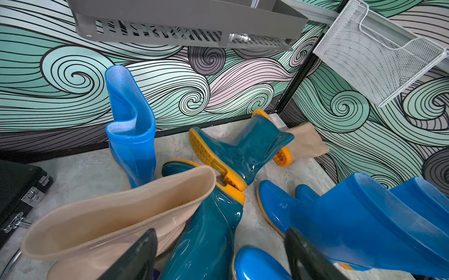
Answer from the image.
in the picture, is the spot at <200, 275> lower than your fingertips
yes
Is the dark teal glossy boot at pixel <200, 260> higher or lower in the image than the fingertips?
lower
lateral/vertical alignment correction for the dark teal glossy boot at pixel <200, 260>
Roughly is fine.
left: 42mm, down: 246mm
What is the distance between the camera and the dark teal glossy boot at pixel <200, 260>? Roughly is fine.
311mm
